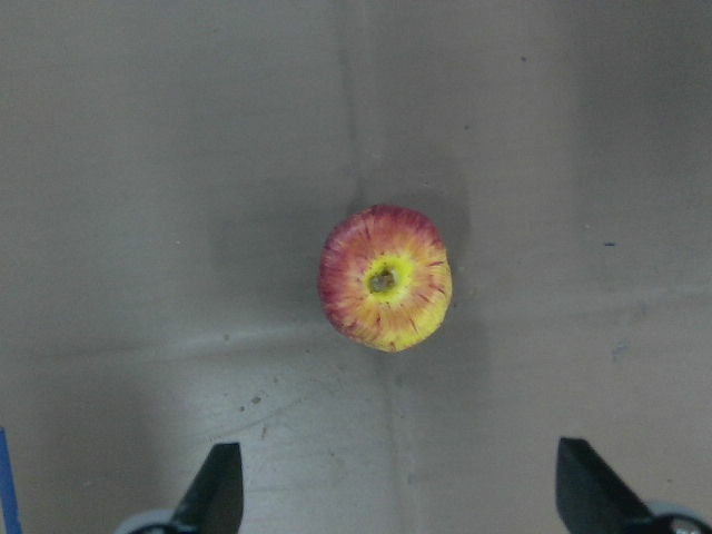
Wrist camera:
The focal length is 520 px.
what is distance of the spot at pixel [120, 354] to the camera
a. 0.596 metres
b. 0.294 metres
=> b. 0.294 metres
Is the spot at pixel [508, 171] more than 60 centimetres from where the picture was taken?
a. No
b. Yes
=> a. No
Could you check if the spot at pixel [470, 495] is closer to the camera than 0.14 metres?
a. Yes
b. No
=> b. No
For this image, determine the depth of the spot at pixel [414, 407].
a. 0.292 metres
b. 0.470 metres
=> a. 0.292 metres
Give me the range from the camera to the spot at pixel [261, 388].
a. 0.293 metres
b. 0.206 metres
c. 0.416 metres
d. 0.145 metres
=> a. 0.293 metres
